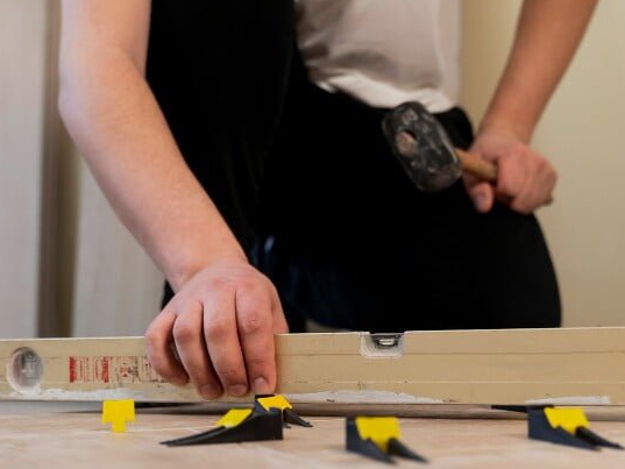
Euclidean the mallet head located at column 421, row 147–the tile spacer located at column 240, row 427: 0.53 m
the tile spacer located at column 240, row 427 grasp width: 0.02 m
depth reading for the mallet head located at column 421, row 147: 1.21 m
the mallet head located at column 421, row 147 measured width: 0.06 m
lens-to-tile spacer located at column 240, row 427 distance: 0.75 m
